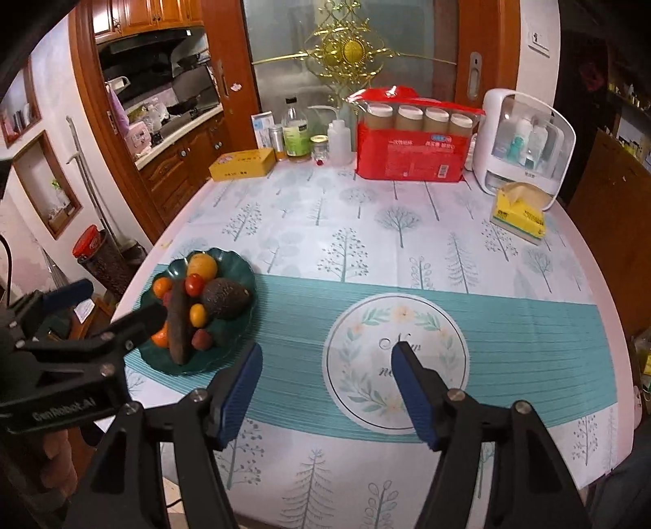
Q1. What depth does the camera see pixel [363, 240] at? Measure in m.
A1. 0.443 m

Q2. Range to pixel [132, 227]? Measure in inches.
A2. 43.6 in

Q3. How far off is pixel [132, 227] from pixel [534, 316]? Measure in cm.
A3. 173.0 cm

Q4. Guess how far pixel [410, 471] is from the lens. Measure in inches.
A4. 8.4 in

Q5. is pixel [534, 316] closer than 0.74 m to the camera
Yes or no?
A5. yes

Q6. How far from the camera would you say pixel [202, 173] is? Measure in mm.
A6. 1551 mm

